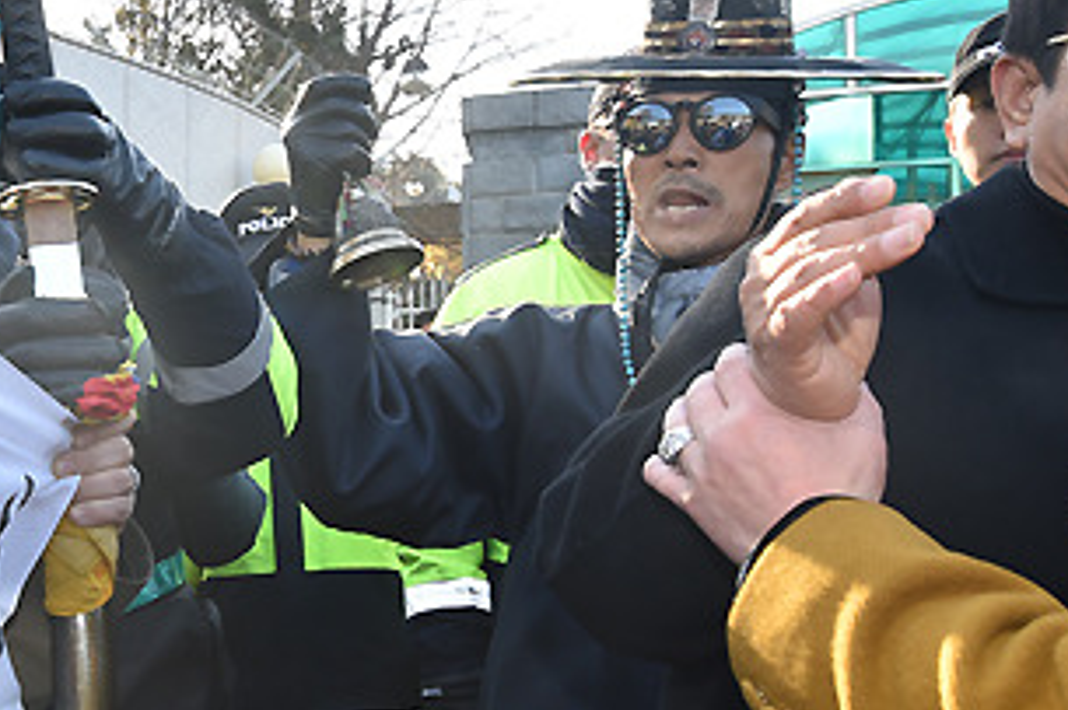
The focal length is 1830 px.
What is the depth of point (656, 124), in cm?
184.3
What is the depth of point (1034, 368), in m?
1.182
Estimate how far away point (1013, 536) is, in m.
1.141
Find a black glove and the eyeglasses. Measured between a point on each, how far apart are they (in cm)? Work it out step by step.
Black glove: at (57, 330), depth: about 139.8 cm
Eyeglasses: at (695, 113), depth: about 184.2 cm
Difference in the image plane: about 60.2 cm
Depth difference = 184.2 - 139.8 = 44.4 cm
Total distance = sqrt(difference in the image plane^2 + depth difference^2) = sqrt(60.2^2 + 44.4^2) = 74.8 cm
